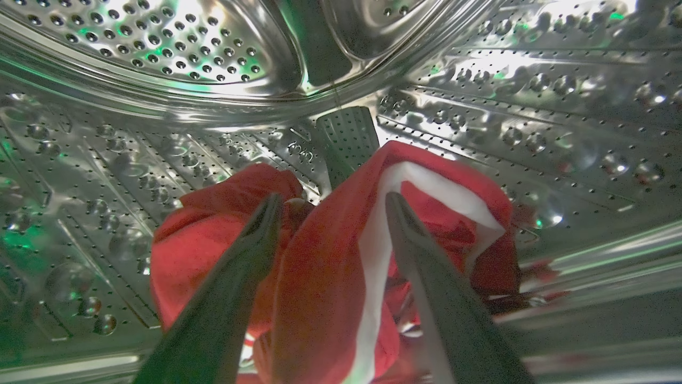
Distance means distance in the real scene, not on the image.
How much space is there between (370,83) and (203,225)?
27.4 cm

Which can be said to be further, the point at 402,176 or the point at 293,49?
the point at 293,49

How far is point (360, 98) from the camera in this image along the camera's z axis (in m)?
0.334

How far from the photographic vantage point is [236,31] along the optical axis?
27.1cm

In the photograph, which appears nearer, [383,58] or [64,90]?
[64,90]

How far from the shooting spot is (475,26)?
26.6 centimetres

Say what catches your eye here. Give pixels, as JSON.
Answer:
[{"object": "red clothes", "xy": [330, 266]}]

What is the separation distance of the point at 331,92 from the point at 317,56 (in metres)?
0.050

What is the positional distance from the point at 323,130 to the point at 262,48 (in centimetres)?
11.3

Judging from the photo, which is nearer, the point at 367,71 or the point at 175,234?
the point at 175,234

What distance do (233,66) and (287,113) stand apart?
0.268ft

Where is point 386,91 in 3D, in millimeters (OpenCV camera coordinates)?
(59, -118, 327)

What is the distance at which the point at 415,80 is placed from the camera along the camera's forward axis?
312 mm

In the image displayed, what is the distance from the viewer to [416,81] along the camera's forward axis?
1.020 ft

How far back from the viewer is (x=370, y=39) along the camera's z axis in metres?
0.302

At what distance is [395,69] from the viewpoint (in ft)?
1.070

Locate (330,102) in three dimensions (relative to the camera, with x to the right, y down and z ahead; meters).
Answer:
(-0.011, -0.109, 0.341)

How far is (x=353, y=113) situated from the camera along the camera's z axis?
0.320 m
